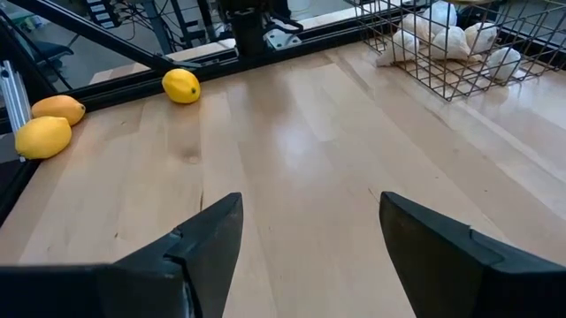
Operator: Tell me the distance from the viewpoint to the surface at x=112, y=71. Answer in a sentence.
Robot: The surface at x=112, y=71 has a depth from the camera of 0.624 m.
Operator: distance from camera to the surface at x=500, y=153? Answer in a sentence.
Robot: The camera depth at the surface at x=500, y=153 is 0.281 m.
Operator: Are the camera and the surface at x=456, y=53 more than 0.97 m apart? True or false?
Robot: False
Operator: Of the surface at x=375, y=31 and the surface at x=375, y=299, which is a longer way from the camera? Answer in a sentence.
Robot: As for the surface at x=375, y=31 and the surface at x=375, y=299, the farther away is the surface at x=375, y=31.
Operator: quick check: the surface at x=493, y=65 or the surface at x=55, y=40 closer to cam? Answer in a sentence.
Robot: Of the surface at x=493, y=65 and the surface at x=55, y=40, the lower depth value goes to the surface at x=493, y=65.
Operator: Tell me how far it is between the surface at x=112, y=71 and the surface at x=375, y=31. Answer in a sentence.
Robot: The surface at x=112, y=71 and the surface at x=375, y=31 sit about 0.552 m from each other.
